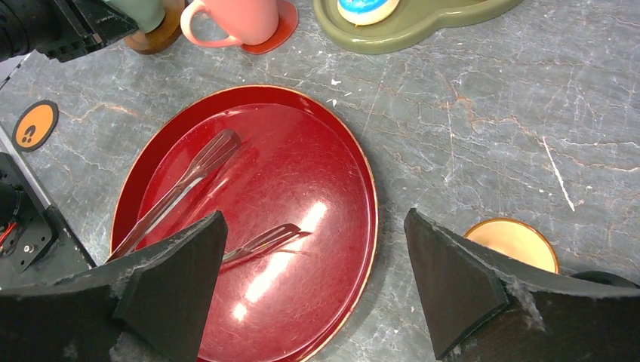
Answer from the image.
Query: To get the green mug to the brown saucer at (503, 234), which way does it have to go in the frame: down or up?
Result: down
Query: Should the gripper move right or left so that it ends up farther from the green mug?
Result: right
Query: Would the gripper need to travel left to come in line with the brown saucer at (503, 234), which stays still? Reply YES or NO.
Result: NO
Query: The brown saucer at (503, 234) doesn't move, so does the green mug have to travel farther from the camera or closer to the camera to get to it?
Result: closer
